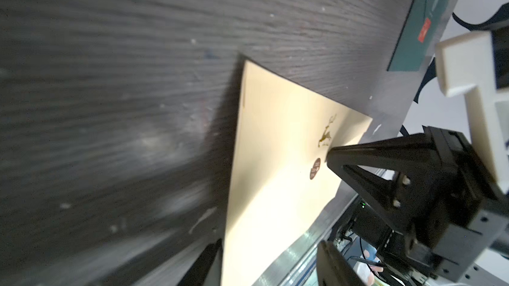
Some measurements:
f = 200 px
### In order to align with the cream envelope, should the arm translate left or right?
right

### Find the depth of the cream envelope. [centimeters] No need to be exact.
14 centimetres

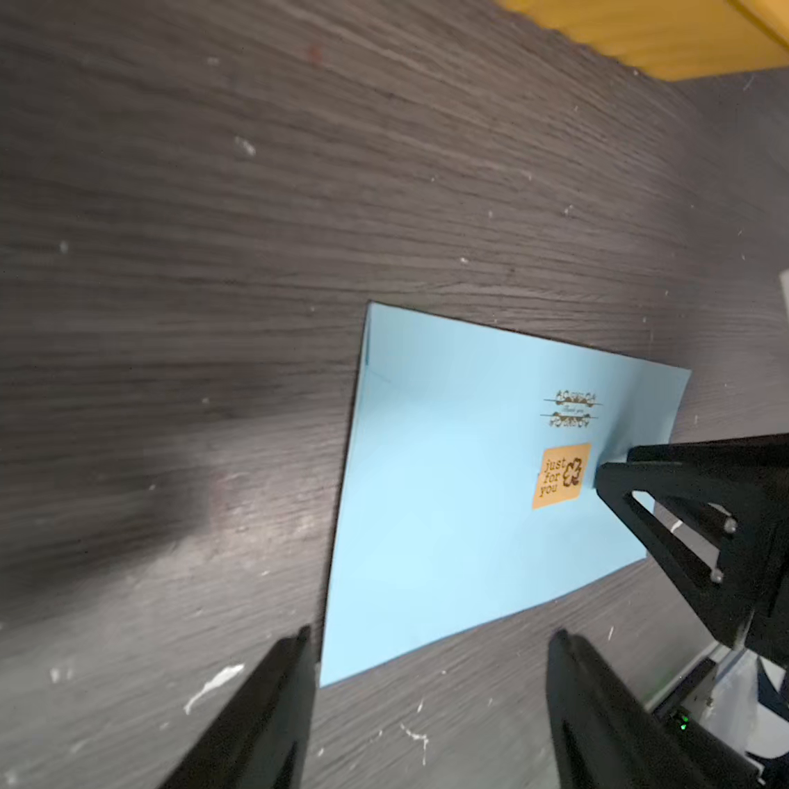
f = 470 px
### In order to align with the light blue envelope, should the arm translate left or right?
right

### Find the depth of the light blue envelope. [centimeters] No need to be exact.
16 centimetres

